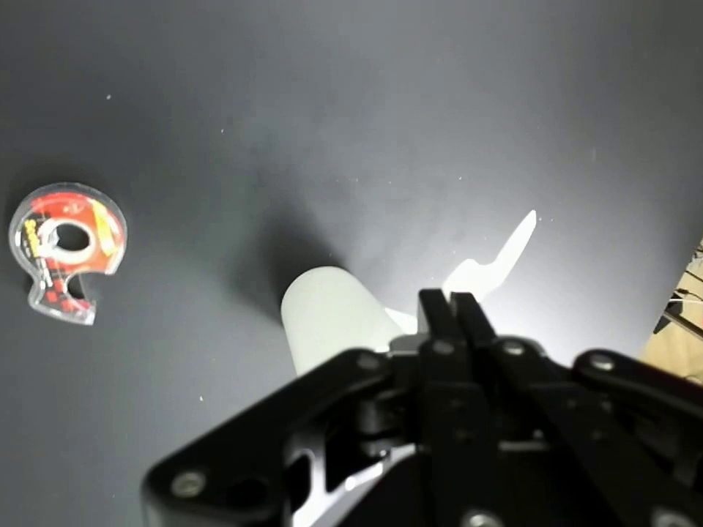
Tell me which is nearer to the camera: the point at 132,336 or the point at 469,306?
the point at 469,306

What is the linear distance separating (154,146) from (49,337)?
0.156m

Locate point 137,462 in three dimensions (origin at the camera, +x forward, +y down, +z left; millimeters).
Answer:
(445, 165, 177)

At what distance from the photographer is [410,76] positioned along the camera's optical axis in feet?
1.248

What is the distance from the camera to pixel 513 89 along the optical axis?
1.344ft

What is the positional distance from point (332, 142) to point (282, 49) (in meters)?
0.070

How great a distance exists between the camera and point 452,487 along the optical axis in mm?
75

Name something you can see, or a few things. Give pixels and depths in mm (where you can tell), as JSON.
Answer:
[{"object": "mug", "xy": [328, 323], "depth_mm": 353}, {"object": "spoon", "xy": [485, 277]}]

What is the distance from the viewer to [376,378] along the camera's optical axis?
11.5 cm

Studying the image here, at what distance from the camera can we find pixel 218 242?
387 mm

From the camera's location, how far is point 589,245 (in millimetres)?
504

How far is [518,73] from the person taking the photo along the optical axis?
0.406 metres

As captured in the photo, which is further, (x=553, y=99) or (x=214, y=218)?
(x=553, y=99)

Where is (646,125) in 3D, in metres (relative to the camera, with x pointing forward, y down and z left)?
(0.466, -0.120, -0.256)

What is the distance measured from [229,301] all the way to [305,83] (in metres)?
0.170

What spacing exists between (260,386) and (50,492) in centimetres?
18.5

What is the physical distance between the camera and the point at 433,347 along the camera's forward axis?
0.128 m
